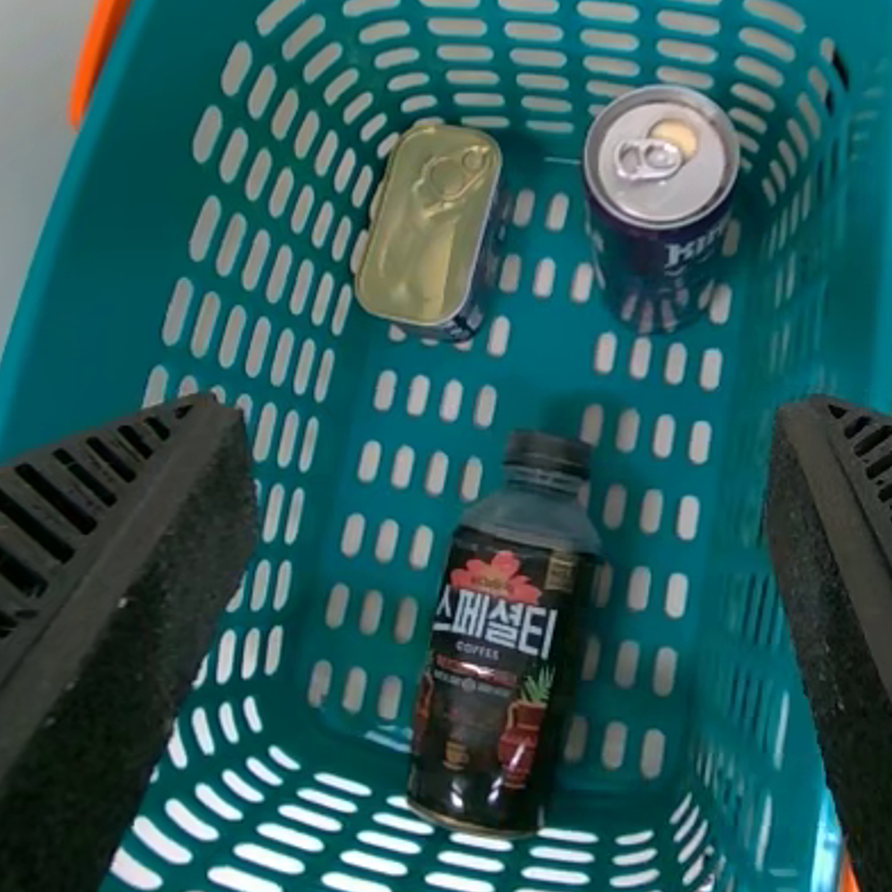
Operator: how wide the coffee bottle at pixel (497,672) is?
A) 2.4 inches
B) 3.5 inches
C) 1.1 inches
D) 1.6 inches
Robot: A
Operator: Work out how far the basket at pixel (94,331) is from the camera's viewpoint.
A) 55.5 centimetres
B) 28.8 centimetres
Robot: B
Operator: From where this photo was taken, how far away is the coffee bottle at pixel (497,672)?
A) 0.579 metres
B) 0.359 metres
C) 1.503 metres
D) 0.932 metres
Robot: B
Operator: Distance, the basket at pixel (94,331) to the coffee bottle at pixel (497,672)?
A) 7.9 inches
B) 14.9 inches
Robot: A
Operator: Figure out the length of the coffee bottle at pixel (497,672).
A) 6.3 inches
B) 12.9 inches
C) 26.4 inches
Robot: A
